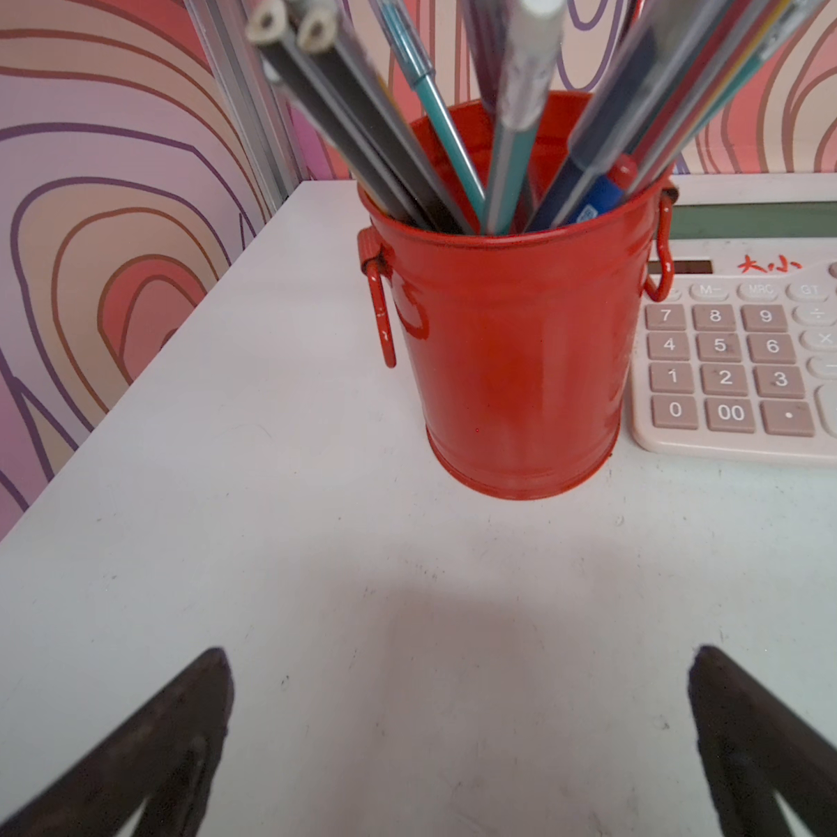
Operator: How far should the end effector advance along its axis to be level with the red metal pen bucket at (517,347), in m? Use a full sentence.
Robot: The approach depth from the fingertips to the red metal pen bucket at (517,347) is about 0.069 meters.
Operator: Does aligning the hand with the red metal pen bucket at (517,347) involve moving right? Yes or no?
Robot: yes
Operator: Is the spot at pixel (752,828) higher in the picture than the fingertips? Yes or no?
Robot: No.
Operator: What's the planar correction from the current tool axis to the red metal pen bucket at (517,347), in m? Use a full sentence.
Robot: In the tool frame, pointing the fingers straight at the red metal pen bucket at (517,347) calls for a shift of 0.017 meters to the right and 0.042 meters up.
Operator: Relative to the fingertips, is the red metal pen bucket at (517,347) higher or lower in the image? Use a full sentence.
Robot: The red metal pen bucket at (517,347) is higher in the image.
